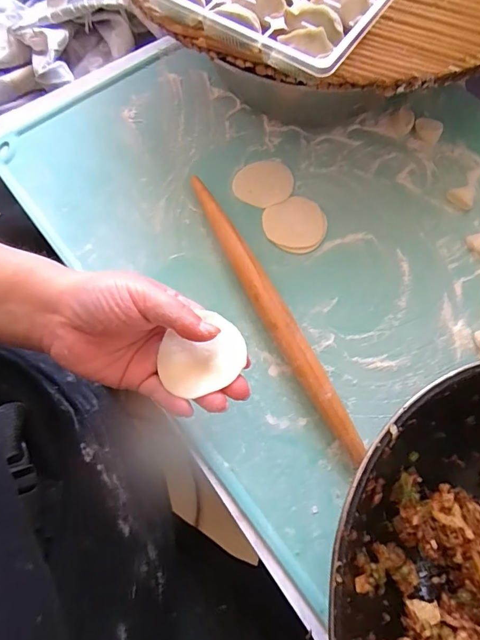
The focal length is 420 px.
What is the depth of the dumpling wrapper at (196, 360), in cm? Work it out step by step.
Edges: (160, 381), (239, 330)
Physical span ≈ 6.1 cm
Span in pixels = √((239 − 160)² + (381 − 330)²) = 94 px
Distance from the camera = focal length × physical span / span in pixels = 420 × 6.1 / 94 = 27.3 cm
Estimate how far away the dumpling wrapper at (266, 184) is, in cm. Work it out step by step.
Edges: (231, 184), (294, 184)
Physical span ≈ 6.8 cm
Span in pixels = 294 − 231 = 63 px
Distance from the camera = focal length × physical span / span in pixels = 420 × 6.8 / 63 = 45.3 cm
